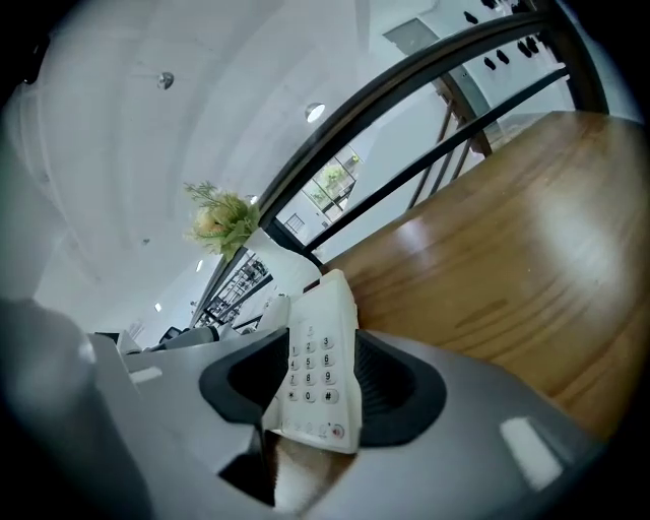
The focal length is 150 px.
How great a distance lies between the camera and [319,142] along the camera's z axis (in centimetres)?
38.6

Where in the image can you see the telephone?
(320, 371)

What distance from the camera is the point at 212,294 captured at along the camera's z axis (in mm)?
1126
